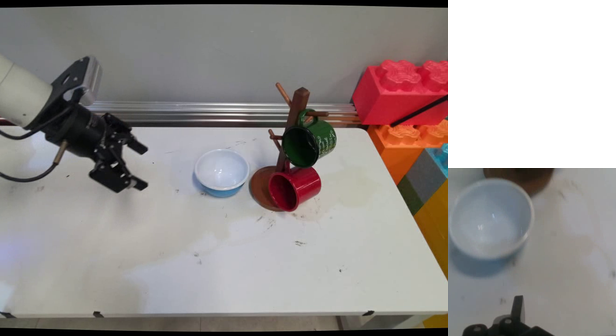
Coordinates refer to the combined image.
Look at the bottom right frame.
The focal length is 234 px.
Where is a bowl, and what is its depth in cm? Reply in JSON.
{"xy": [491, 218], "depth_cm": 45.4}
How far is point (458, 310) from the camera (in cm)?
41.1
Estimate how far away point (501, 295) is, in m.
0.415
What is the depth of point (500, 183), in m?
0.412
